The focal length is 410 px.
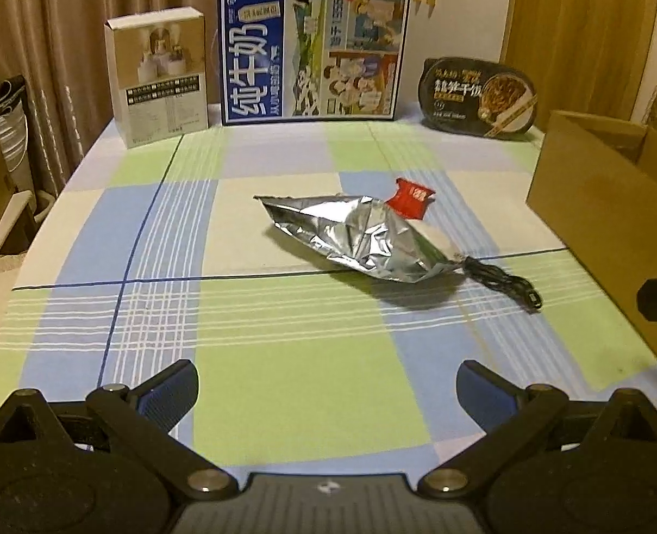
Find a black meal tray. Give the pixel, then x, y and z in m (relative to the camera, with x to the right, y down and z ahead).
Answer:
[480,97], at (0.243, -0.272, 0.578)

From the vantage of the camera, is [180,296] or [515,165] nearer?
[180,296]

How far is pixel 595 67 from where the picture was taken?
0.72 meters

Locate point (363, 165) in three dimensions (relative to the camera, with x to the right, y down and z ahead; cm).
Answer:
(4.4, -12.8, 50.1)

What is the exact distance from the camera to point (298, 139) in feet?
1.81

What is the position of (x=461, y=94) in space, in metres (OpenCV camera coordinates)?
(0.210, -0.272, 0.578)

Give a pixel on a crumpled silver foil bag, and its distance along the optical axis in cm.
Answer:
(363,235), 33.3 cm

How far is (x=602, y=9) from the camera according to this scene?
0.62 metres

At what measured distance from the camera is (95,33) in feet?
3.60

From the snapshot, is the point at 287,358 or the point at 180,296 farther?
the point at 180,296

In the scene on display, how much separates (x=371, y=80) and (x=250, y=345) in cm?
46.4

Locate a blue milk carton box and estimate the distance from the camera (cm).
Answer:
(314, 56), 53.4 cm

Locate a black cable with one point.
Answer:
[505,287]

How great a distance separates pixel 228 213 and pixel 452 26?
0.80m

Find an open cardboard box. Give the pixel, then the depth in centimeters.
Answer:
(624, 246), 30.9 centimeters

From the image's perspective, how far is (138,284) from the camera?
322 millimetres

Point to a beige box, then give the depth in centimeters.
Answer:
(157, 78), 47.6 centimeters

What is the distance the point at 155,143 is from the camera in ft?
1.73

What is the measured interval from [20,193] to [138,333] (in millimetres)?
1191

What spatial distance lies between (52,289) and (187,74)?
34.9 centimetres

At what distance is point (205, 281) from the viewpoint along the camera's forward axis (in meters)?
0.33

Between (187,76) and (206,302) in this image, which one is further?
(187,76)

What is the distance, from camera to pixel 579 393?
256 mm
